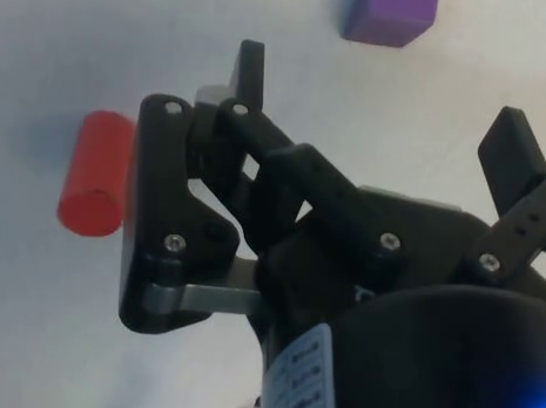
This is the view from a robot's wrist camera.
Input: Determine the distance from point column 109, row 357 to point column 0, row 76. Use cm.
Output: 22.5 cm.
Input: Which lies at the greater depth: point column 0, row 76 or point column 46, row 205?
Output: Point column 46, row 205.
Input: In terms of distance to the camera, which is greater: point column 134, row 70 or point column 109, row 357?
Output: Point column 109, row 357.
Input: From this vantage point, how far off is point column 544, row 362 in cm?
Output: 11.2 cm.
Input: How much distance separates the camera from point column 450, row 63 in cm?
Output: 33.7 cm.
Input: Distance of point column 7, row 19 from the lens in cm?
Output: 31.5 cm.
